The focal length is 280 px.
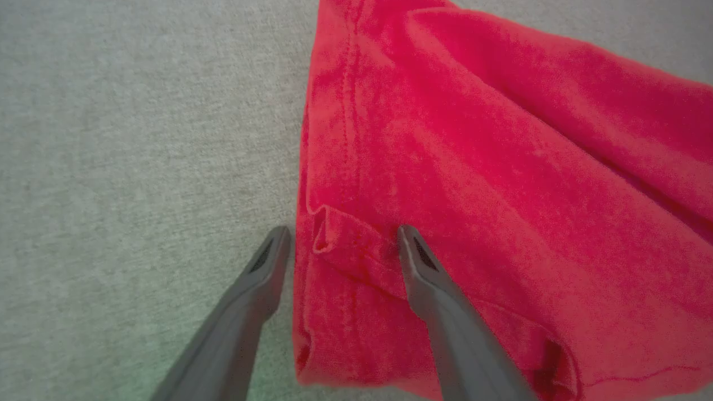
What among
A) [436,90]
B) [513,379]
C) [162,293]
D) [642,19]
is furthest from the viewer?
[642,19]

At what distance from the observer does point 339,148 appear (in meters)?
0.11

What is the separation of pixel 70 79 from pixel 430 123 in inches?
6.16

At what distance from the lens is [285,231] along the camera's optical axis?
3.90 inches

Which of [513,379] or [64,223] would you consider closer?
[513,379]

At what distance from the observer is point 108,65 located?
118 millimetres

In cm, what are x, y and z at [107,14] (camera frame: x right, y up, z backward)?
(-12.1, 9.1, -13.0)

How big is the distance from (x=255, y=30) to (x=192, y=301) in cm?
12.8

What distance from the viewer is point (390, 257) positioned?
103mm

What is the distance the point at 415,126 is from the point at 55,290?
14.6 cm

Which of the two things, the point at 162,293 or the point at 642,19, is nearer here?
the point at 162,293

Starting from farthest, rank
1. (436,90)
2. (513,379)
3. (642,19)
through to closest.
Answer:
(642,19) → (436,90) → (513,379)

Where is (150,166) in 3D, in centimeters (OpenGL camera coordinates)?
(-7.9, 1.3, -10.4)

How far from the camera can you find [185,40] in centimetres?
12.9

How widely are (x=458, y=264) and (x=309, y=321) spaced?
5.9cm

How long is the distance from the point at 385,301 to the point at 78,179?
0.12 m

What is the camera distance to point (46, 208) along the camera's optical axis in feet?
0.30

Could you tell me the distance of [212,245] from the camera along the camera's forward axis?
98 millimetres

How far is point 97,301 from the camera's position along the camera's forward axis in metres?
0.09

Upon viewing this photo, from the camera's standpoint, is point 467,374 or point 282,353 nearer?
point 467,374

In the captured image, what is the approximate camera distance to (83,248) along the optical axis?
90 millimetres

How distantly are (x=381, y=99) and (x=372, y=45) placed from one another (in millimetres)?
28

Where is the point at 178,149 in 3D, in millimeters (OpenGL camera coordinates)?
(-70, 20, -108)
